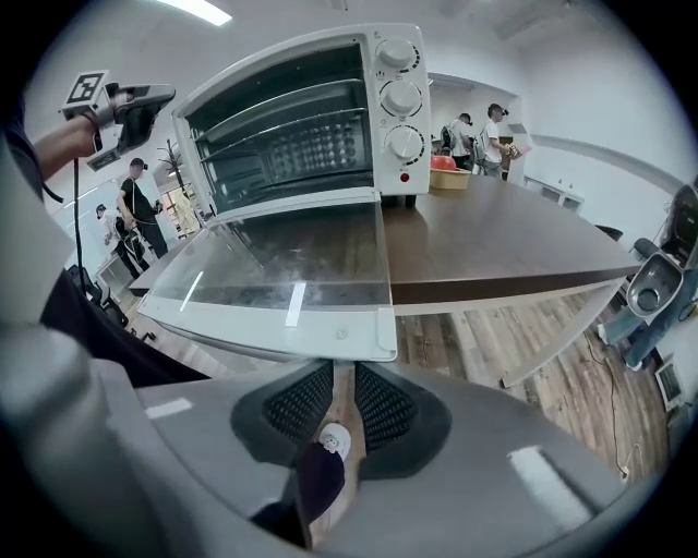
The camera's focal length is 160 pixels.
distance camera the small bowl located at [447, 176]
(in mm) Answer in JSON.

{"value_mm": 338}

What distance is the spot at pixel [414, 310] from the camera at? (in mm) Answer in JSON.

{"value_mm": 135}

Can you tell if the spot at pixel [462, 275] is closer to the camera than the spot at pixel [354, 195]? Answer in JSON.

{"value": true}

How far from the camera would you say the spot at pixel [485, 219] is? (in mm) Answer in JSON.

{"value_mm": 200}

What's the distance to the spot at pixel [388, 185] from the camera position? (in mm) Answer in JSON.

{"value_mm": 223}

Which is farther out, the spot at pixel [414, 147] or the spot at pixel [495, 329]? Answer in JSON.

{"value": "spot at pixel [495, 329]"}

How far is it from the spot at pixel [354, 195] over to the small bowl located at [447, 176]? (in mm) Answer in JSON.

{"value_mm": 287}

